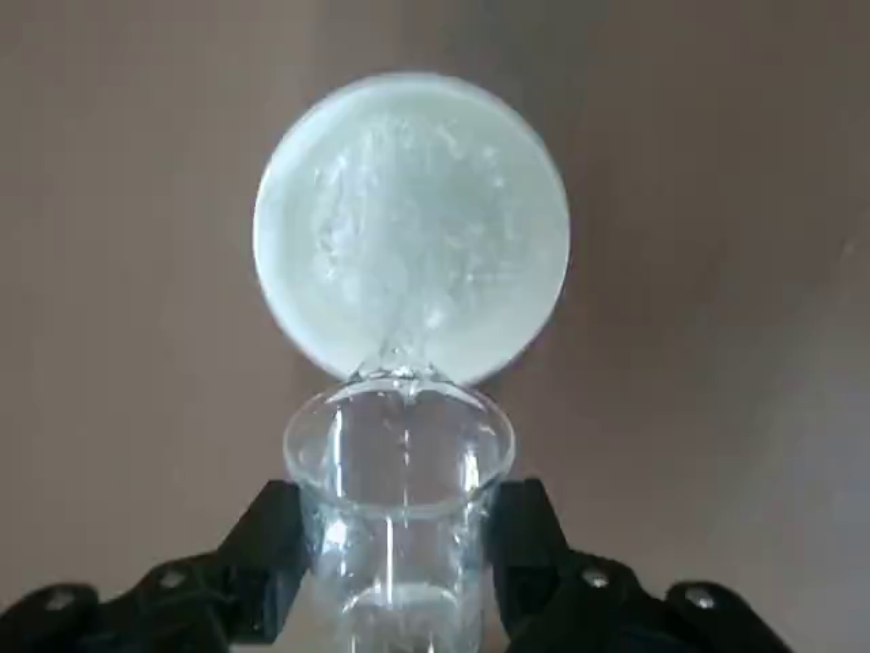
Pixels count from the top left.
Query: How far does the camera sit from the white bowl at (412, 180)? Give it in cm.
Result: 20.5 centimeters
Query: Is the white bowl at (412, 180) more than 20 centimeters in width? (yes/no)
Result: No
